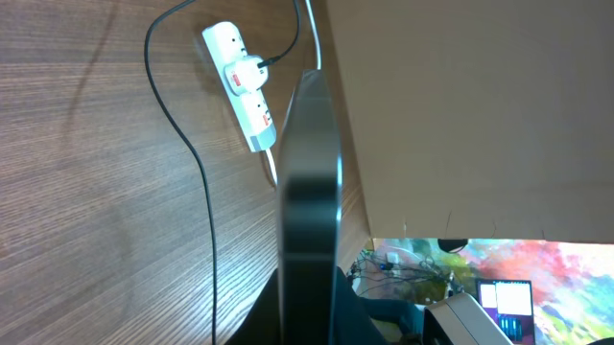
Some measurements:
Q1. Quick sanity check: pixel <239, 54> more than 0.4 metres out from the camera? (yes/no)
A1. Yes.

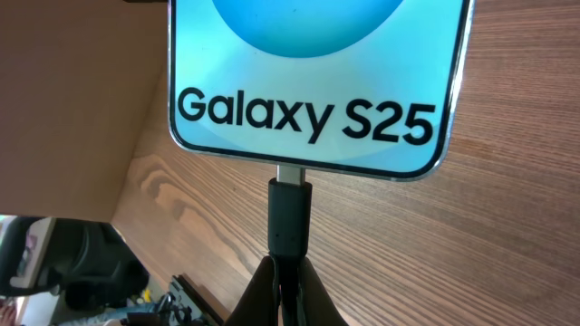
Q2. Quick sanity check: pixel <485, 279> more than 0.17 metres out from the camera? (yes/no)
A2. Yes.

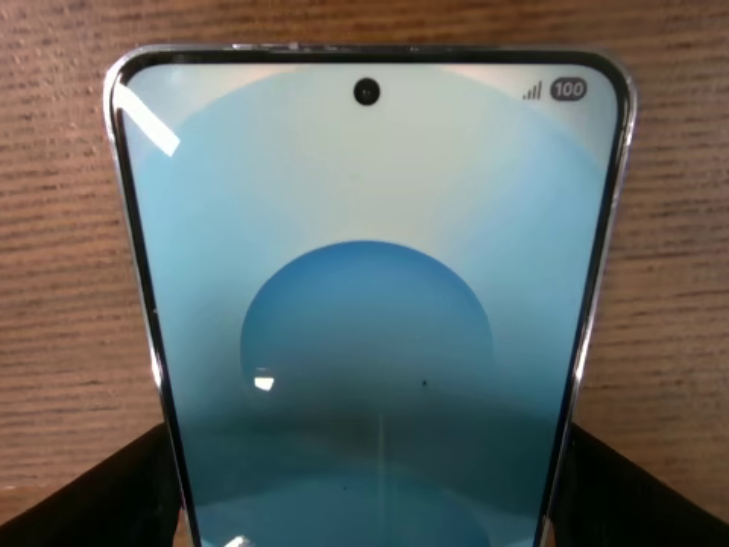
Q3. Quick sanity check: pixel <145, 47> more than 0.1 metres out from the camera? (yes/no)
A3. No.

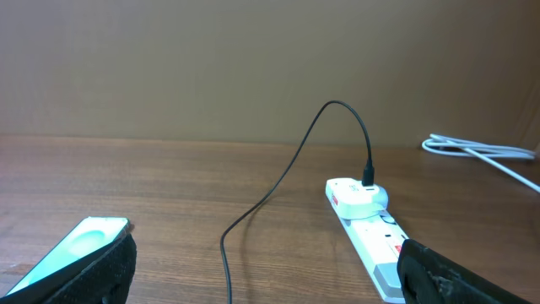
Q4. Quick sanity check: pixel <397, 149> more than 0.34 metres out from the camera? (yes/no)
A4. Yes.

